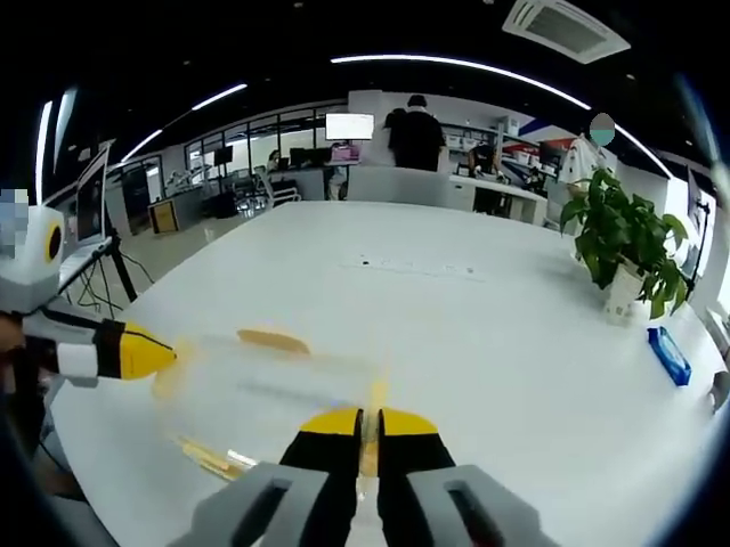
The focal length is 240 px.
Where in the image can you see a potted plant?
(622,245)

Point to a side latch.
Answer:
(272, 340)

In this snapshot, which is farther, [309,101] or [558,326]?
[309,101]

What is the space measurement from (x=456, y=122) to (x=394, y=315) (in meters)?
4.38

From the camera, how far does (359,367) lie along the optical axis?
0.25 meters

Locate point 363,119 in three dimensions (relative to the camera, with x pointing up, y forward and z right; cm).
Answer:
(190.2, 214.9, -3.4)

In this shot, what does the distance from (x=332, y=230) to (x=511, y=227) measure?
2.244 feet

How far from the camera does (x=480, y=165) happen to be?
297.1 cm

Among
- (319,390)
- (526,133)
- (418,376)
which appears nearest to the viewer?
(319,390)

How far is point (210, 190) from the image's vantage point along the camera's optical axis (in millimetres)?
3623

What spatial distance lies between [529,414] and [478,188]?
10.369 ft

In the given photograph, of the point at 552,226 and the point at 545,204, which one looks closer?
the point at 552,226

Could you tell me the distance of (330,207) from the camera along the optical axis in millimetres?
904

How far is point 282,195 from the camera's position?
2.13 meters

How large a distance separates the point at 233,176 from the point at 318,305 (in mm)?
4667

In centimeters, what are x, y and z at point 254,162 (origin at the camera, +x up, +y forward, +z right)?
(266.2, 404.1, -229.5)

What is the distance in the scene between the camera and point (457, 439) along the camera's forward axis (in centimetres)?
17.5

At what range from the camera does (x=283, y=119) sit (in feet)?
11.86

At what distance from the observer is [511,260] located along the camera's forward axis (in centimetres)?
51.3
